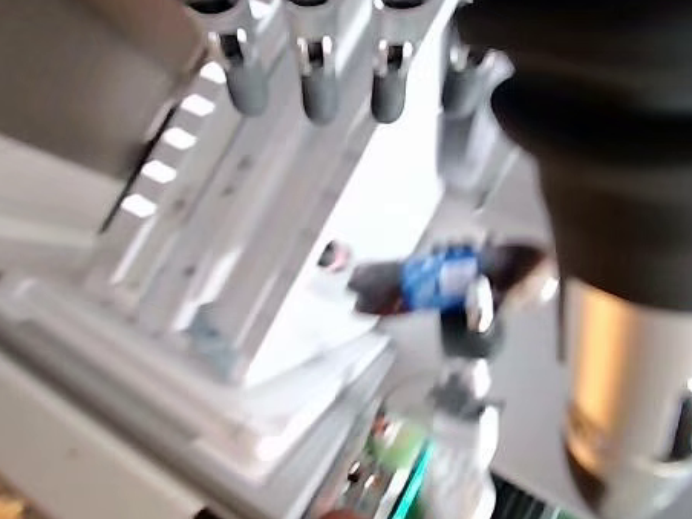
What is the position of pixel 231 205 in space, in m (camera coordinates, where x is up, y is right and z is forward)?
(0.041, -0.086, 0.368)

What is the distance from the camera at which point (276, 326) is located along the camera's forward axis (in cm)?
34.9

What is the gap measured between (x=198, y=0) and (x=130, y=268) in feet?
1.02

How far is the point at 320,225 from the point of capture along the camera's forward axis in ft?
1.14

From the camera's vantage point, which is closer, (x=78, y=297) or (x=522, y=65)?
(x=522, y=65)

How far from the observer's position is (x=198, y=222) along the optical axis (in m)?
0.38

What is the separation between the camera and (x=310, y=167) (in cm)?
35.8

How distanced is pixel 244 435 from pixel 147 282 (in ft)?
0.50

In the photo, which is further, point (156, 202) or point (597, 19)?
point (156, 202)

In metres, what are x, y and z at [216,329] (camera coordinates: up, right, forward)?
(-0.051, -0.094, 0.355)

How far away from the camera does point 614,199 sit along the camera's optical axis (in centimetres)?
6.7

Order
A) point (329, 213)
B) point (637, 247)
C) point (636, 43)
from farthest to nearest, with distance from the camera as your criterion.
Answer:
point (329, 213) > point (637, 247) > point (636, 43)

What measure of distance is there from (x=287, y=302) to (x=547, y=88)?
294 millimetres

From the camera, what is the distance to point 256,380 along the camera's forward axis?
354mm

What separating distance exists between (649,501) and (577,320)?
3.00 inches

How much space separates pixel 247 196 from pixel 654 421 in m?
0.31

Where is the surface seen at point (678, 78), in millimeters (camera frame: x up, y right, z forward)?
(21, 38, 53)

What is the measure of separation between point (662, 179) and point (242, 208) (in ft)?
1.08

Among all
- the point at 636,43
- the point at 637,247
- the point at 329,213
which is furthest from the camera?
the point at 329,213

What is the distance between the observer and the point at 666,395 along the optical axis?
0.10 metres

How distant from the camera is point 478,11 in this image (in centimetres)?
6.5

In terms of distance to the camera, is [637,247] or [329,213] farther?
[329,213]

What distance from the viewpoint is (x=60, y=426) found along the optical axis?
27.5cm
